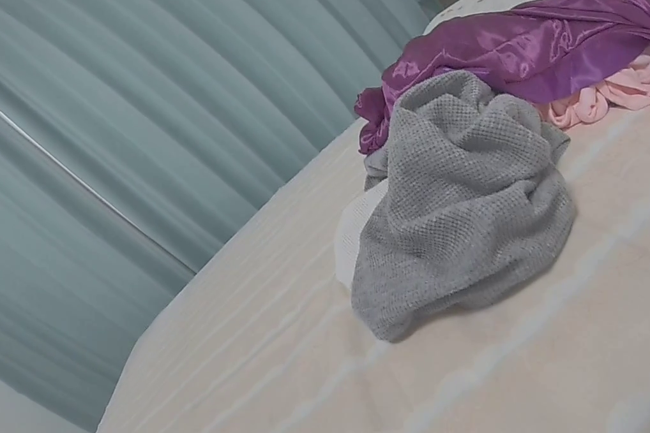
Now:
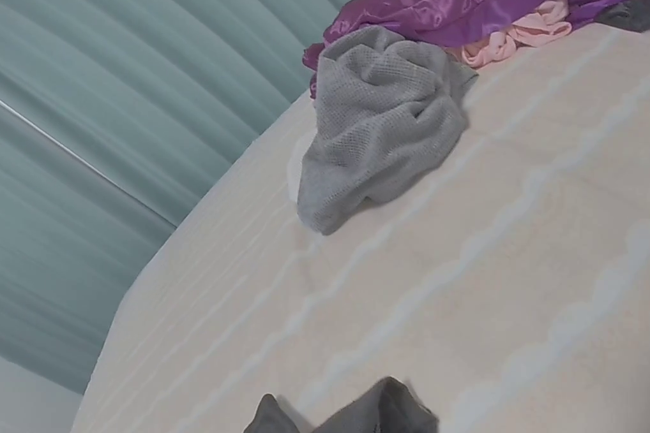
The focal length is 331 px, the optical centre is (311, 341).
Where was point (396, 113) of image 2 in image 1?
[510, 197]
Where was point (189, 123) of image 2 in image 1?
[214, 166]
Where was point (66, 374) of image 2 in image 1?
[75, 410]
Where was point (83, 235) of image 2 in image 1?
[100, 274]
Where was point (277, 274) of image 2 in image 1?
[324, 384]
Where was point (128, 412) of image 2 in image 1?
out of view
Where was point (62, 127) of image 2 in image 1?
[84, 162]
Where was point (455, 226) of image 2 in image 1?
[595, 377]
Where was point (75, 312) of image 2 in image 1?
[87, 350]
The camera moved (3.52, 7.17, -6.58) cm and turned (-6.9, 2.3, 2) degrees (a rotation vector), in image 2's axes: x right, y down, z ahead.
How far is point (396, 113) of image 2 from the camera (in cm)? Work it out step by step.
Match in image 1: (510, 197)
Lens distortion: too large to triangulate
Depth by eye ≈ 21.5 cm
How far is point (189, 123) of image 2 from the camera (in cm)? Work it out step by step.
Match in image 1: (214, 166)
Lens distortion: too large to triangulate
Depth by eye ≈ 122.0 cm
